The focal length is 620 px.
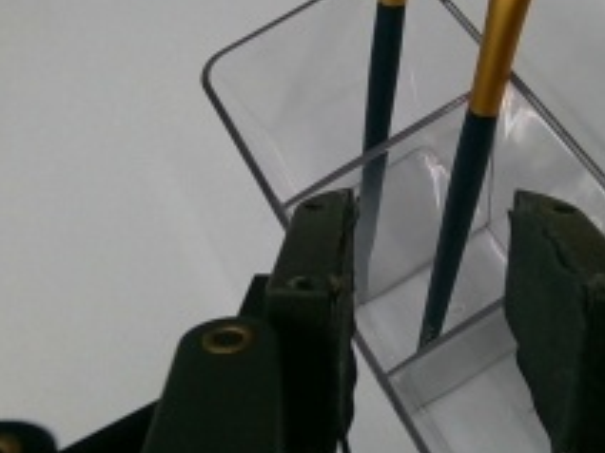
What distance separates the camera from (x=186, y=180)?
10.49 inches

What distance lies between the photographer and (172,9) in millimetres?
305

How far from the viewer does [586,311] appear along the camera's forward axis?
0.070m

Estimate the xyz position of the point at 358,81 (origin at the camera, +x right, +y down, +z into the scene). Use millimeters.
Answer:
(17, -43, 179)

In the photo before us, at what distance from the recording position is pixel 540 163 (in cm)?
14.3

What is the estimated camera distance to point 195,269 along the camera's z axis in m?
0.251

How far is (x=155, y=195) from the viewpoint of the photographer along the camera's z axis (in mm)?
268

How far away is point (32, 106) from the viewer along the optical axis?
0.304 metres

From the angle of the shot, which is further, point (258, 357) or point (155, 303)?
point (155, 303)

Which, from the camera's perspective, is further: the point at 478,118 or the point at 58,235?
the point at 58,235

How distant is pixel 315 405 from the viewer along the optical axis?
77 mm

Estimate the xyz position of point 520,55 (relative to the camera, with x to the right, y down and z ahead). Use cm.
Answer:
(9.1, -7.2, 24.8)

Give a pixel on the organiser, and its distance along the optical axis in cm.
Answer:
(478,403), 20.4 cm

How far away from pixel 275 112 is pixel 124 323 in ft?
0.399

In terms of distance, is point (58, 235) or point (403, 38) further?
point (58, 235)

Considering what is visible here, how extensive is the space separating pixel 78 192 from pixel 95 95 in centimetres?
5.0

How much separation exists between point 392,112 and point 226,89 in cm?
4.8

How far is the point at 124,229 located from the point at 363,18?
0.149 meters
